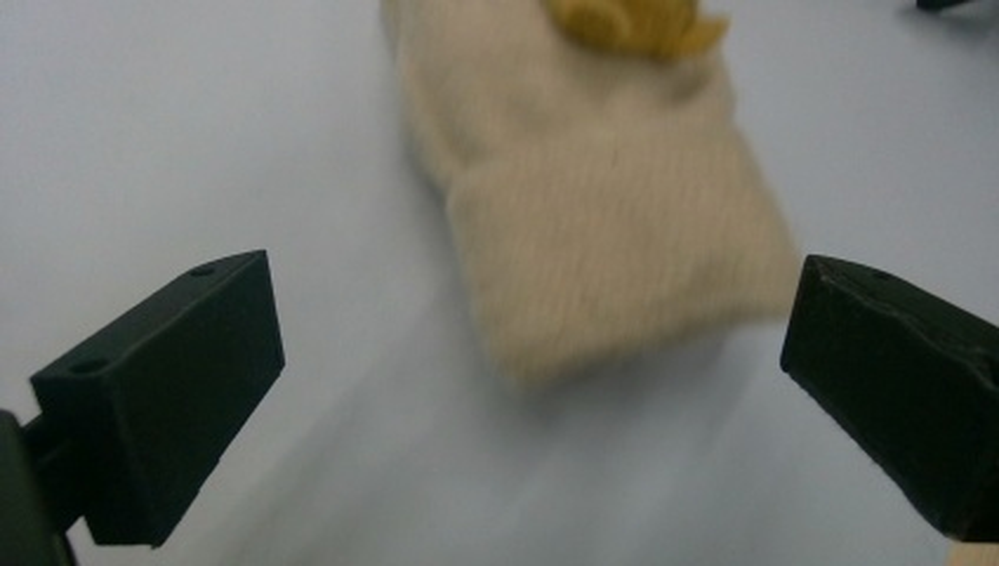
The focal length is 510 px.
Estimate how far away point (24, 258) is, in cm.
13.8
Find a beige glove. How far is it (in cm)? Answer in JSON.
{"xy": [625, 251], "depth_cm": 11.2}
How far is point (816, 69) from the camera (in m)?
0.203
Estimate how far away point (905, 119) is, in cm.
19.8
